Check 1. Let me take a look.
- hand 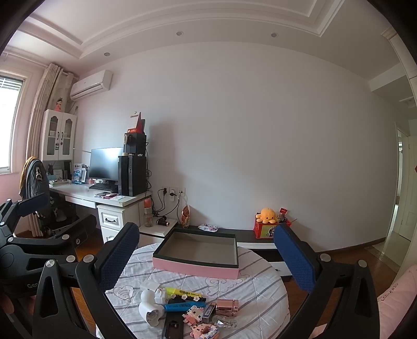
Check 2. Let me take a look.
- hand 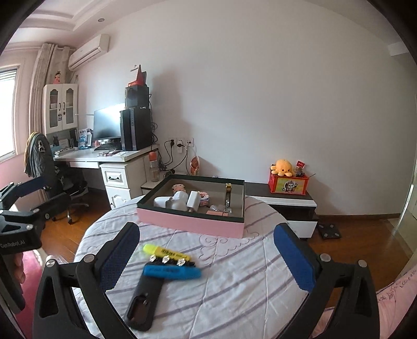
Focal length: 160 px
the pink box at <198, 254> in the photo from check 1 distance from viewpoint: 22.7 in
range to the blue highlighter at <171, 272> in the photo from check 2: 9.8 in
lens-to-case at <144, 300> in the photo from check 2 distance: 7.4 in
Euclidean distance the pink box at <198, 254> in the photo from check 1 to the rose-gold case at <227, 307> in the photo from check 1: 12.0 in
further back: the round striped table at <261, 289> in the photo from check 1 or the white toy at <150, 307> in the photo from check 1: the round striped table
